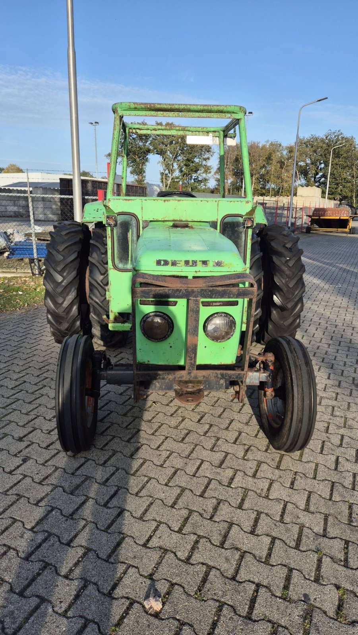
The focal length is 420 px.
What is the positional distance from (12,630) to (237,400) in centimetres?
245

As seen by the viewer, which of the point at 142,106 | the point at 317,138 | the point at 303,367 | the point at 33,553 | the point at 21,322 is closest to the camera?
the point at 33,553

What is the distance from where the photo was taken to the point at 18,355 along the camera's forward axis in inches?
187

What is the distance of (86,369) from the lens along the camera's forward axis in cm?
290

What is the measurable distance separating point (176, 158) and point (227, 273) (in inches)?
1085

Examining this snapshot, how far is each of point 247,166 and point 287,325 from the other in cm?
161

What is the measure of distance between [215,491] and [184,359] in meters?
0.85

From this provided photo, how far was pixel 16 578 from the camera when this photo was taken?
2029mm

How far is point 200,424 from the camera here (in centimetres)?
341

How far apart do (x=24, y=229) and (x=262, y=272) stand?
562 inches

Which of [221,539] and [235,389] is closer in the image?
[221,539]

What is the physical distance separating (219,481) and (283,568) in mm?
705

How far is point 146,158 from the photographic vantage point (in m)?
26.9

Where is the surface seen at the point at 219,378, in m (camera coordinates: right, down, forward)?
(0.26, 0.40, 2.77)

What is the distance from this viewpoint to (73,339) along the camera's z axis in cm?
296

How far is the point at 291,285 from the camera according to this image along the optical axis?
13.5ft

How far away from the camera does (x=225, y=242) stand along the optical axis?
3.10 meters

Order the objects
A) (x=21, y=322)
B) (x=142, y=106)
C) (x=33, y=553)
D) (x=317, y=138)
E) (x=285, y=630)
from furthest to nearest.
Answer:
(x=317, y=138) > (x=21, y=322) > (x=142, y=106) > (x=33, y=553) > (x=285, y=630)

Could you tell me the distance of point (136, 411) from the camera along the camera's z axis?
3586 millimetres

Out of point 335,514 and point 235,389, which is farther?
point 235,389

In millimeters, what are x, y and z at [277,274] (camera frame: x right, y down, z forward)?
(963, -425, 4137)

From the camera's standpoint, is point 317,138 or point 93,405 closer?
point 93,405

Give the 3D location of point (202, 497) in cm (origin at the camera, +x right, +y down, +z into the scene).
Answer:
(15, 111, 259)
